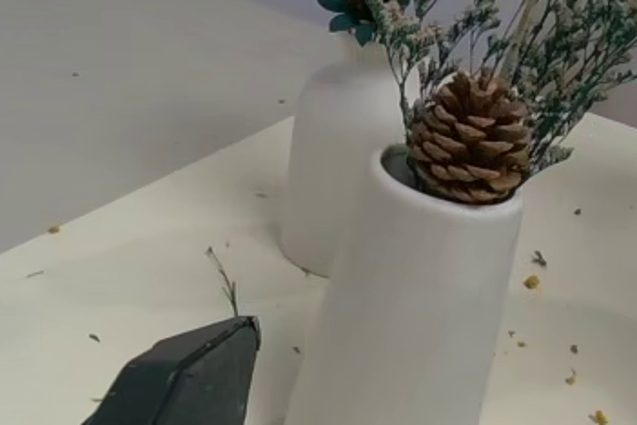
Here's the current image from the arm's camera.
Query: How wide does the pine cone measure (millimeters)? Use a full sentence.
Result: Side to side, the width of the pine cone is about 40 mm.
